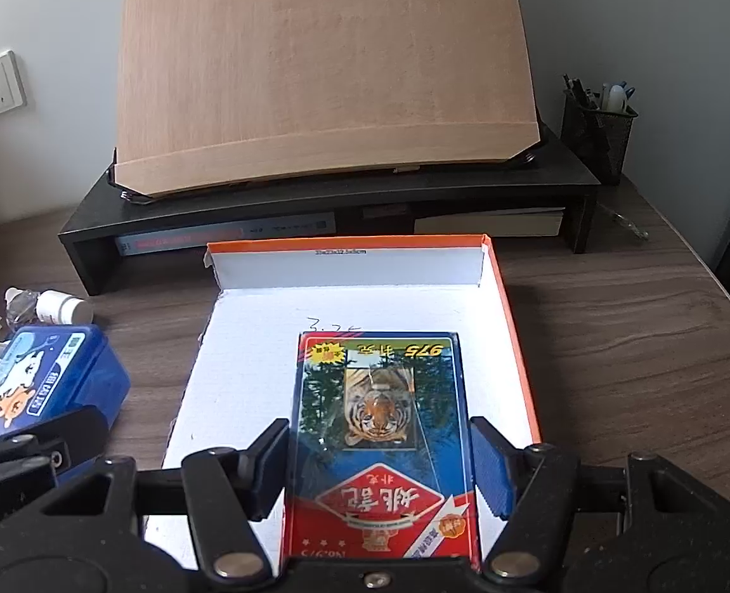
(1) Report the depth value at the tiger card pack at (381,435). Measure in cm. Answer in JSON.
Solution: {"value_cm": 12.5}
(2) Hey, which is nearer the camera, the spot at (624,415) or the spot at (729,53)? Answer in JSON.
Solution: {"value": "spot at (624,415)"}
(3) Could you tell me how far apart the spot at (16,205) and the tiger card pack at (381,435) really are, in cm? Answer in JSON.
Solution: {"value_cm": 68.5}
